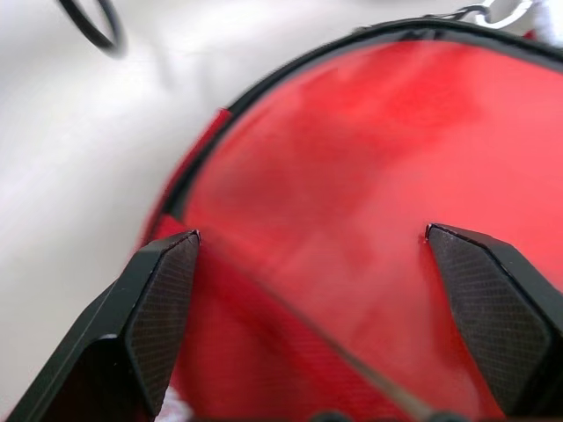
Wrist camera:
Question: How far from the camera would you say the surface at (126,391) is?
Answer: 6.3 centimeters

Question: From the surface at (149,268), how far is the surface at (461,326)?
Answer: 7.4 centimeters

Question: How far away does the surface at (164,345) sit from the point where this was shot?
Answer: 7.2 centimeters

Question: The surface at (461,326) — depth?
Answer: 8.3 centimeters

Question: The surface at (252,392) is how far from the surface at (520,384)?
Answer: 5.6 centimeters

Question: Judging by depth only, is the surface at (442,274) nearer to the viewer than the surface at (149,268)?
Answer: No

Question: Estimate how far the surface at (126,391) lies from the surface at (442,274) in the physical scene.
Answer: 8.0 centimeters

